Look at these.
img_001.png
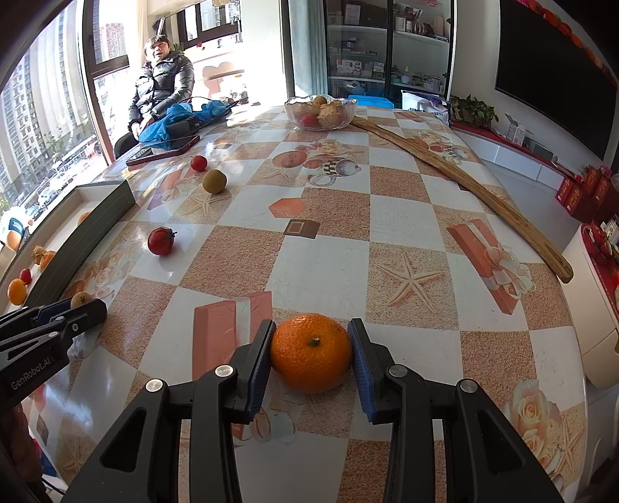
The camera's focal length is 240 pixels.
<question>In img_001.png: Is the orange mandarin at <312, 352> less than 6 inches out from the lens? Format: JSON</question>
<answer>{"result": true}</answer>
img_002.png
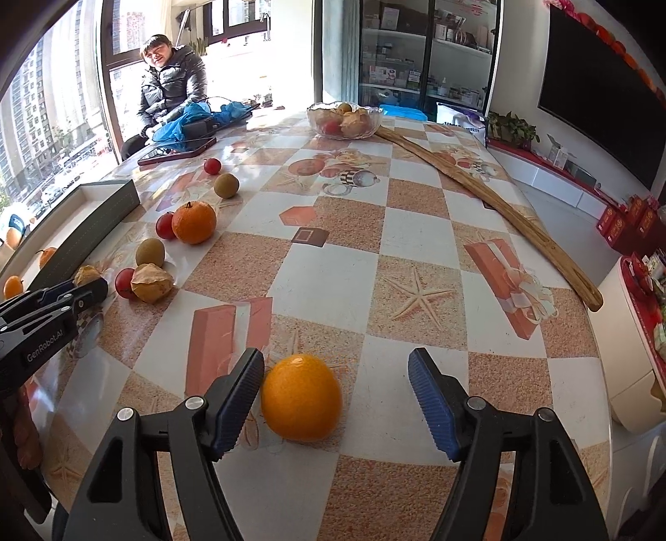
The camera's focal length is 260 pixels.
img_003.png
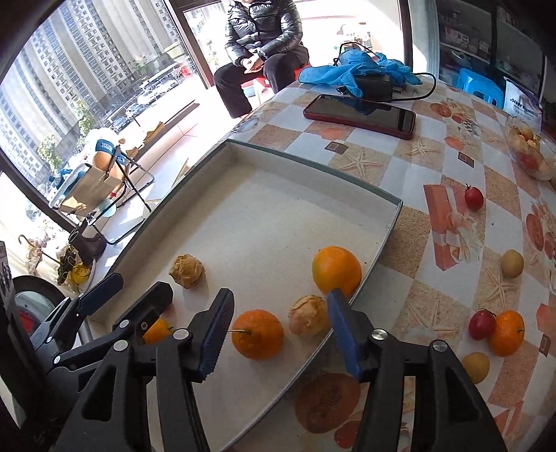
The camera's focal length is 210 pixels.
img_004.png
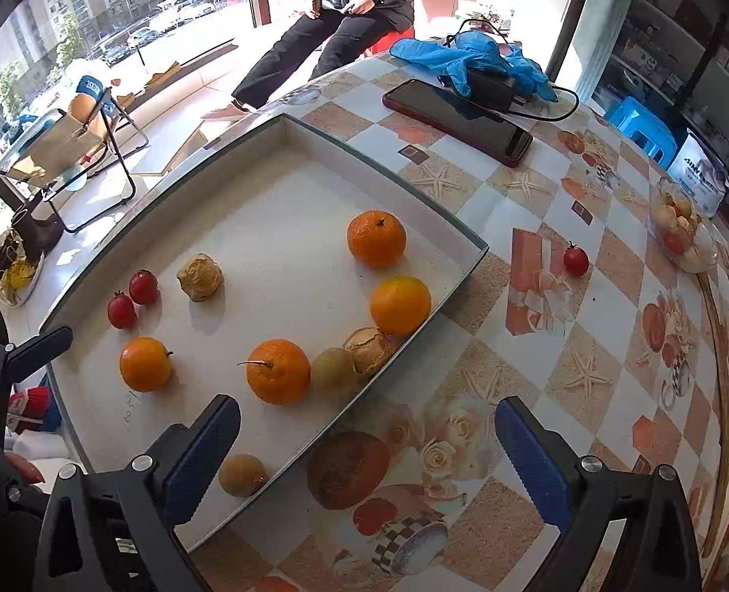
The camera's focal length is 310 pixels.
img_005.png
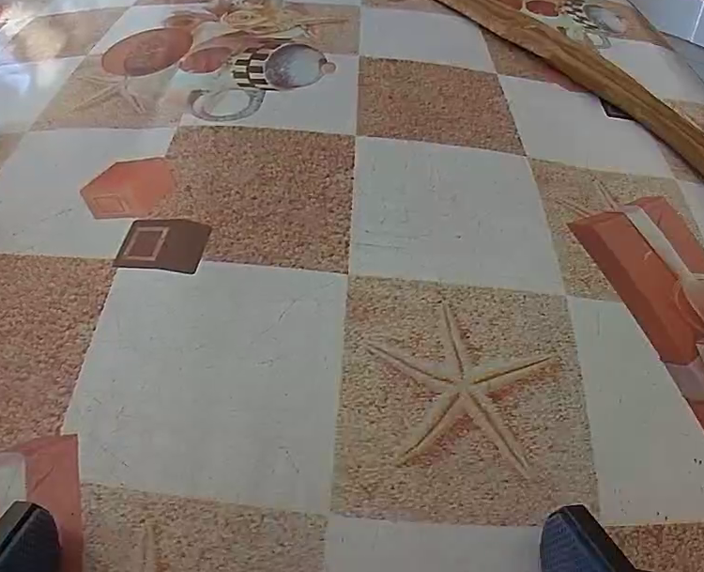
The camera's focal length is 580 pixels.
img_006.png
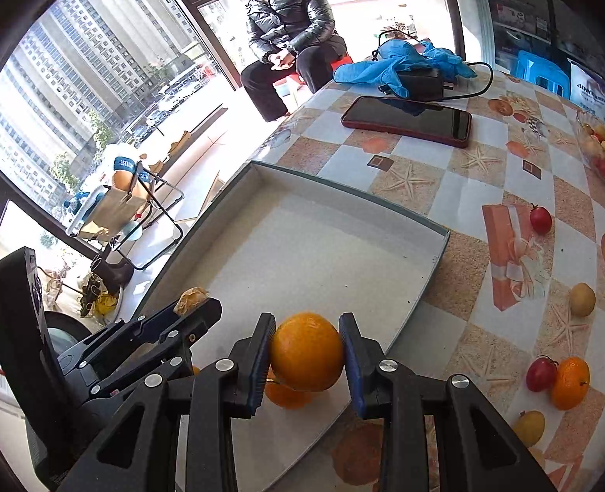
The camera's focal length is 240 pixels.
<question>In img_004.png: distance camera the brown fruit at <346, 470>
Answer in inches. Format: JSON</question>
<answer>{"result_in": 6.2}</answer>
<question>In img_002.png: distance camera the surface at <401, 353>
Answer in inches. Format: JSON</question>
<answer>{"result_in": 5.2}</answer>
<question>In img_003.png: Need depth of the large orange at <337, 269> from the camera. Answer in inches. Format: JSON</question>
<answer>{"result_in": 5.3}</answer>
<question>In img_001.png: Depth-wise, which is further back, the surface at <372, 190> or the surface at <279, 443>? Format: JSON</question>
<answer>{"result": "surface at <372, 190>"}</answer>
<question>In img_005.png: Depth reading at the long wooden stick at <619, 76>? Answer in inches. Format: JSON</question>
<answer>{"result_in": 9.2}</answer>
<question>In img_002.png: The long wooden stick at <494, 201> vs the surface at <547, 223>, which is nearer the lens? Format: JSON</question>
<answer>{"result": "long wooden stick at <494, 201>"}</answer>
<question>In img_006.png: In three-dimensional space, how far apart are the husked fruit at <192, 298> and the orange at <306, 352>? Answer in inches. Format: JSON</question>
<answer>{"result_in": 4.3}</answer>
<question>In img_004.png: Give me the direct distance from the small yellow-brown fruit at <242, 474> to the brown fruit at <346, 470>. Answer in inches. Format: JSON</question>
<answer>{"result_in": 2.3}</answer>
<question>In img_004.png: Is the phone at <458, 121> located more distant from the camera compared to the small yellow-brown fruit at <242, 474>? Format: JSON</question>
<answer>{"result": true}</answer>
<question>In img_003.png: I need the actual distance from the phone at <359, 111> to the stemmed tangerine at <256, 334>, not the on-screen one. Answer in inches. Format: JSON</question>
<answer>{"result_in": 11.9}</answer>
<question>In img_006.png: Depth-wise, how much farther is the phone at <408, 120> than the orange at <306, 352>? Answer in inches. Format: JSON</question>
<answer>{"result_in": 5.8}</answer>
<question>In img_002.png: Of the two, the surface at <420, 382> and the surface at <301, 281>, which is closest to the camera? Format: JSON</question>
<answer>{"result": "surface at <420, 382>"}</answer>
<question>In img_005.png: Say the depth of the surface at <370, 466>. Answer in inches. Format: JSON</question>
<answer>{"result_in": 4.7}</answer>
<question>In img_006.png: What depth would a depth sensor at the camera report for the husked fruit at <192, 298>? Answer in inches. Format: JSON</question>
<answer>{"result_in": 6.3}</answer>
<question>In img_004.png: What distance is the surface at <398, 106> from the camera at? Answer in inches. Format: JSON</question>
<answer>{"result_in": 11.1}</answer>
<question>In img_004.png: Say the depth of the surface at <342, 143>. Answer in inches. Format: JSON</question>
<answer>{"result_in": 8.4}</answer>
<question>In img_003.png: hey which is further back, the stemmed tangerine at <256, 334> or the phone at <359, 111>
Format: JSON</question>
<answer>{"result": "phone"}</answer>
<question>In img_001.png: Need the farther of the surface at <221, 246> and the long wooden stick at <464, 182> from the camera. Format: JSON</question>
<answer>{"result": "long wooden stick at <464, 182>"}</answer>
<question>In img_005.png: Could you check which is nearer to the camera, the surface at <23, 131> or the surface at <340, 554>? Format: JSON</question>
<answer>{"result": "surface at <340, 554>"}</answer>
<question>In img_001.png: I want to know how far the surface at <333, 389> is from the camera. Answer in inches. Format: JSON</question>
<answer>{"result_in": 4.2}</answer>
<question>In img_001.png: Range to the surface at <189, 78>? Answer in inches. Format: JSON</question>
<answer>{"result_in": 37.7}</answer>
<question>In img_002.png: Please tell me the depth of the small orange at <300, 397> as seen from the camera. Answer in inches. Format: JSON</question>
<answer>{"result_in": 3.6}</answer>
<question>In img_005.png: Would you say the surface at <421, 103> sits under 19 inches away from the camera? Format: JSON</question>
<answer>{"result": true}</answer>
